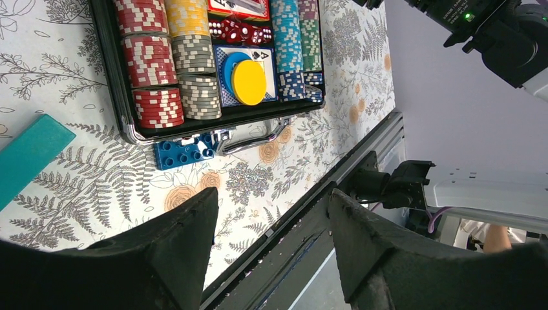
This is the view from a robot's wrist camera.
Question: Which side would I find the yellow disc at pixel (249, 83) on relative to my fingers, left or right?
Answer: Left

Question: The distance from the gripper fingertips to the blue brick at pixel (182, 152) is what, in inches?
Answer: 6.7 in

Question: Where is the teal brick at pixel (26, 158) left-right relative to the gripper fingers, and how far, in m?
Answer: Left: 0.176 m

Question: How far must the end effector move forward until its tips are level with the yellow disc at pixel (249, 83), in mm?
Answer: 182 mm

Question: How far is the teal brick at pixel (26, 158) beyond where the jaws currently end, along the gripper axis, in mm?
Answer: 44 mm

